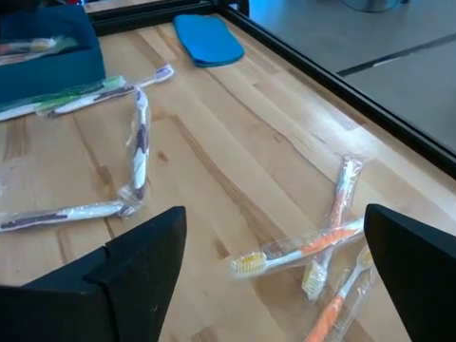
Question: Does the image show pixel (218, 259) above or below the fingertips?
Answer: below

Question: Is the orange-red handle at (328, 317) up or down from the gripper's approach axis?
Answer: down

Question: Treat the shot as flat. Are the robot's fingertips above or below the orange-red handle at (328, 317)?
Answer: above

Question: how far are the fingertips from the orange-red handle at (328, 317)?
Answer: 17.7 cm

